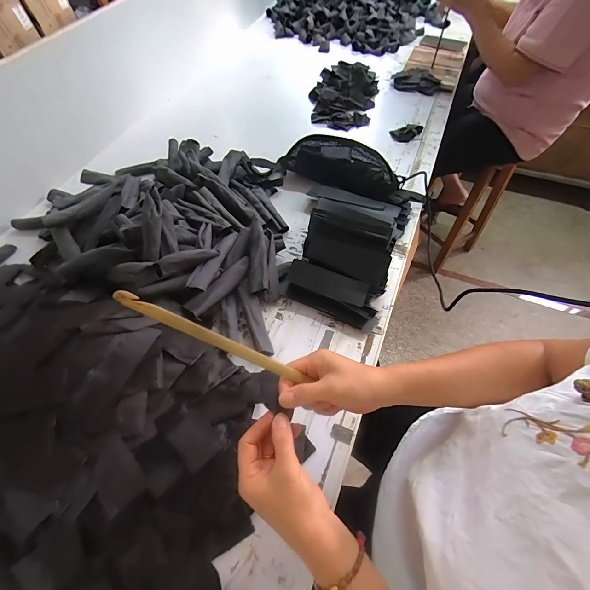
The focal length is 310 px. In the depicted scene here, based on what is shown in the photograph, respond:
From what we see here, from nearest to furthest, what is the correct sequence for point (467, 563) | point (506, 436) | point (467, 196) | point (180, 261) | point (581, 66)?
1. point (467, 563)
2. point (506, 436)
3. point (180, 261)
4. point (581, 66)
5. point (467, 196)

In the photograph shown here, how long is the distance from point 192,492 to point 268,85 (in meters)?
1.24

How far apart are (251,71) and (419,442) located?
1.26 meters

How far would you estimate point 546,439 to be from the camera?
0.23 meters

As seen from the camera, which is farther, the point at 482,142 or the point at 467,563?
the point at 482,142

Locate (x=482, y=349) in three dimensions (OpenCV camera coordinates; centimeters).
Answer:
(23.9, 7.0, 39.8)

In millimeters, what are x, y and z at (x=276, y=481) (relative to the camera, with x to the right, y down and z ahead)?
(-18, 182, 304)

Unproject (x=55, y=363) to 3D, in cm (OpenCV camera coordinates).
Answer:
(-33.3, 9.6, 43.4)

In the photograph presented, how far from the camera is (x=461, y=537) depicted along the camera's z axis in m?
0.24

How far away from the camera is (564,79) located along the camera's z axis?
826mm

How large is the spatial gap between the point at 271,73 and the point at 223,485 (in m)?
1.25

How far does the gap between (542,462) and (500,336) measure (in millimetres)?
1403

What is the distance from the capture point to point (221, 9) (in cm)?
103.4

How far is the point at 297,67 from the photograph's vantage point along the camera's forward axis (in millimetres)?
1119

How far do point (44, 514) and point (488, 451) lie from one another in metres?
0.49

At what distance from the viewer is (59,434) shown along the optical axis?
395 mm

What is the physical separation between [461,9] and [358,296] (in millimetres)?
955

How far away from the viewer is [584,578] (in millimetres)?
172

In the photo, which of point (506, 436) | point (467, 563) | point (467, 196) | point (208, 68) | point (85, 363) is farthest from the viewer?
point (467, 196)

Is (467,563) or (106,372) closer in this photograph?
(467,563)

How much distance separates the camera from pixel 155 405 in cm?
44.5

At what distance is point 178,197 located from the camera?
0.67 meters

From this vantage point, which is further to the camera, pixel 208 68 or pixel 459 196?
pixel 459 196
